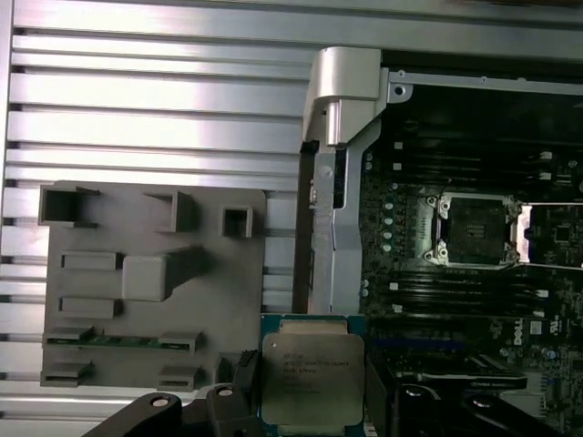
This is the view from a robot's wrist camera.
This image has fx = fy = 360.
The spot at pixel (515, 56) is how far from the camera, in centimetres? 38.1 cm
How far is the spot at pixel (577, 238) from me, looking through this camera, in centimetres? 36.7 cm
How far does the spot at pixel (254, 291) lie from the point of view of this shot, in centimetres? 37.0 cm
